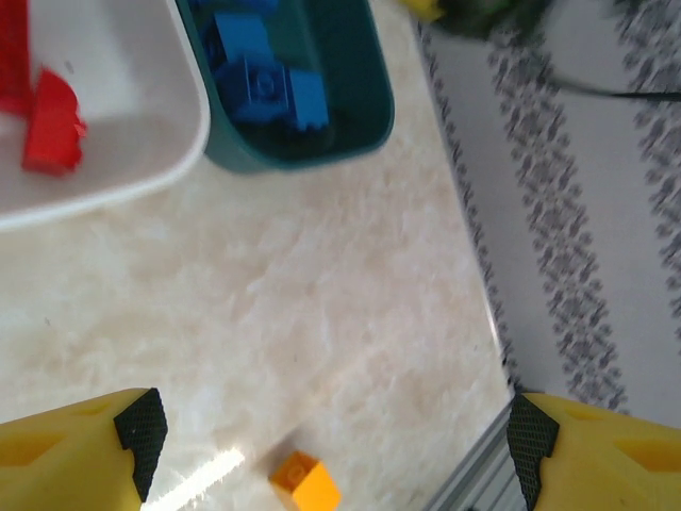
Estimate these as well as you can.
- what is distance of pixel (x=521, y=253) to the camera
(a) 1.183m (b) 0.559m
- b
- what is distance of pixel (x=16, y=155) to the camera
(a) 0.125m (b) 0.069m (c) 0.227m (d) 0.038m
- c
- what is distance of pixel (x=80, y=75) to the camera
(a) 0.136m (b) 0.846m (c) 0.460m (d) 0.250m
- d
